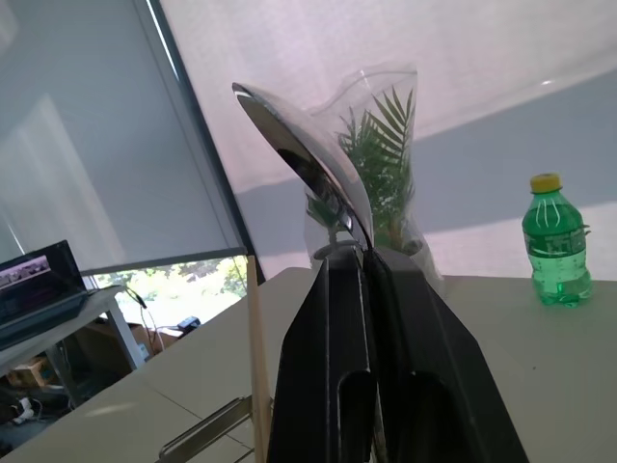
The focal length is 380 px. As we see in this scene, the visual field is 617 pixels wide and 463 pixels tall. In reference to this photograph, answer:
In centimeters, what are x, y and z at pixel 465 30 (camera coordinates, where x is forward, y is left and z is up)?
(63.6, -27.2, 34.0)

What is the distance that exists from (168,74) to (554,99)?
101.0cm

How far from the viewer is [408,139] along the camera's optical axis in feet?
1.813

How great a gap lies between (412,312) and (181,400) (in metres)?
0.551

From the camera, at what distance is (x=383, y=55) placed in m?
0.740

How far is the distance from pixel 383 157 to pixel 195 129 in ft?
2.728

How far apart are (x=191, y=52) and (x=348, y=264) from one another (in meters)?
1.152

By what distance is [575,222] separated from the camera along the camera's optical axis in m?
0.423

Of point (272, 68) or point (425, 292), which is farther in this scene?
point (272, 68)

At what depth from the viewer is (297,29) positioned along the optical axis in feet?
2.744

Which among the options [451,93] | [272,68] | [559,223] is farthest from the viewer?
[272,68]

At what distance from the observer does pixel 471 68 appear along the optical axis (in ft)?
2.136

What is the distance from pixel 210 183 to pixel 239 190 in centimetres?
11.2

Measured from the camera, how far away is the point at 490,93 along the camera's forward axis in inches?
25.45

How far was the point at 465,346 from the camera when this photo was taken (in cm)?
6.4

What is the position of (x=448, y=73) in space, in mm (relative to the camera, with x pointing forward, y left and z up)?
(677, -259, 283)

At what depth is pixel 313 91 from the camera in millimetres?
870

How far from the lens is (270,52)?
0.901 m

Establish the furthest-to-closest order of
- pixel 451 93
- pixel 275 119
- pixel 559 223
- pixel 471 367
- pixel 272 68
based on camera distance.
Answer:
pixel 272 68, pixel 451 93, pixel 559 223, pixel 275 119, pixel 471 367

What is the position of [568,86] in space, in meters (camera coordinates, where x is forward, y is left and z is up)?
(0.577, -0.405, 0.223)

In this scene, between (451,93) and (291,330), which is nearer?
(291,330)

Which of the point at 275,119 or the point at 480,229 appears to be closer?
the point at 275,119

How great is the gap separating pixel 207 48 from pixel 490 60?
72.1 centimetres
